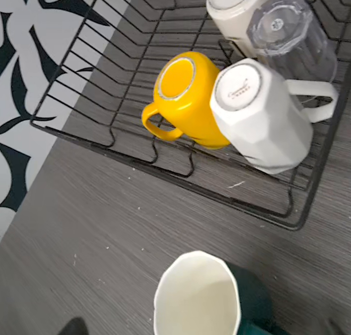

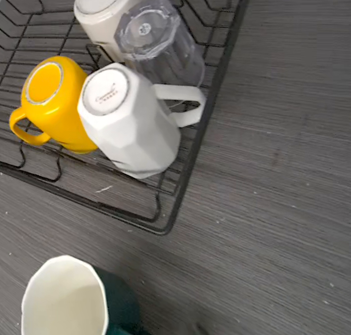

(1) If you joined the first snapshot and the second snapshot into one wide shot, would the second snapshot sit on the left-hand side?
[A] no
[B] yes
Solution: [A]
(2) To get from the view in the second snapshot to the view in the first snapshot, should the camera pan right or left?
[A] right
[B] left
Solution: [B]
